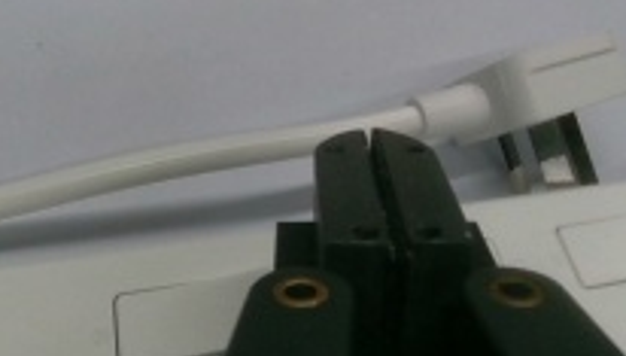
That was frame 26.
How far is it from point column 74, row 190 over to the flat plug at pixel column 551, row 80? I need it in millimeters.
107
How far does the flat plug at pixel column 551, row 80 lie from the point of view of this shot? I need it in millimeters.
148
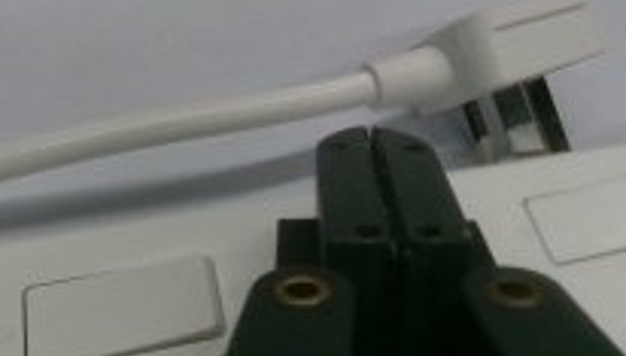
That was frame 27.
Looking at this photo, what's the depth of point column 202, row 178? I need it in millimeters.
148
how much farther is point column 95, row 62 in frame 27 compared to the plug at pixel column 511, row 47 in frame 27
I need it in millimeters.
26
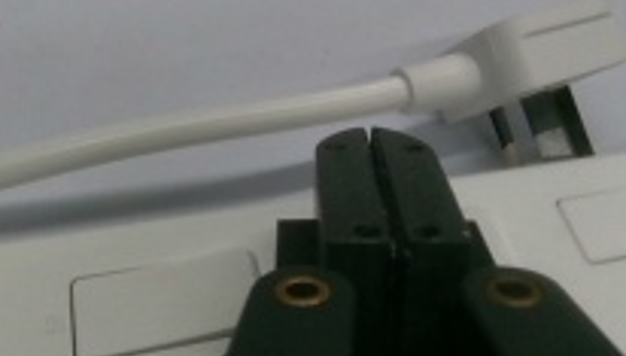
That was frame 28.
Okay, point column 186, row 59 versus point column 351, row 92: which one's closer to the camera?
point column 351, row 92
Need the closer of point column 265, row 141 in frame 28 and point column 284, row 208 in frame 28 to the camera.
point column 284, row 208 in frame 28
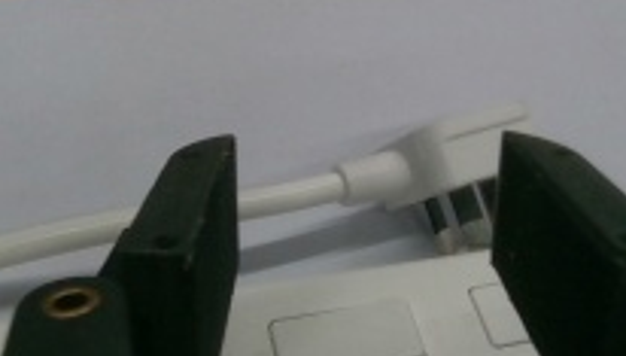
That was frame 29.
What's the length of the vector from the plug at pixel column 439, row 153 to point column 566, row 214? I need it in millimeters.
75
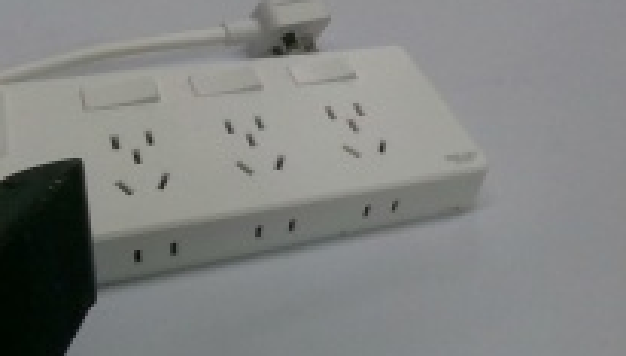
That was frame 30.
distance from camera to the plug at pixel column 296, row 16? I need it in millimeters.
311
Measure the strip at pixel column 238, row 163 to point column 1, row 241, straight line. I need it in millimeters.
175
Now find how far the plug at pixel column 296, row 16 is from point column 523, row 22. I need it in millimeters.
168
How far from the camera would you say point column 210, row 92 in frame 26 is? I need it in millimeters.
178
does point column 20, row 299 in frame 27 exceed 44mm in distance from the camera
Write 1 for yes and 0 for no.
1
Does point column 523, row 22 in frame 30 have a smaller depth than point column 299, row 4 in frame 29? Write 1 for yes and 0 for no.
0
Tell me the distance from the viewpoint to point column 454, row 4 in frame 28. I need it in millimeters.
195
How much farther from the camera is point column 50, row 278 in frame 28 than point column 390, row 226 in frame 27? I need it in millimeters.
20
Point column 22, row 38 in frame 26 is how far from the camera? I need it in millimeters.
179
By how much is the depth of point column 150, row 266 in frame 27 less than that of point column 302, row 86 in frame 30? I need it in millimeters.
179
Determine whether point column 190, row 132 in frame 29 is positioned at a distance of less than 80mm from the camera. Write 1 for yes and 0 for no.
0
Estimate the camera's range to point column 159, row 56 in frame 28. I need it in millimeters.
168
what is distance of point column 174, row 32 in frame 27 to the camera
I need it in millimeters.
170
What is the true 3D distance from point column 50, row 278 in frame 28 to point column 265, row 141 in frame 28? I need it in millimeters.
66
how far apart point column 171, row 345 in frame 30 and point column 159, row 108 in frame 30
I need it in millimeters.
94
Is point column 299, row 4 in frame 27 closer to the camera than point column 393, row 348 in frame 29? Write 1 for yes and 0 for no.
0
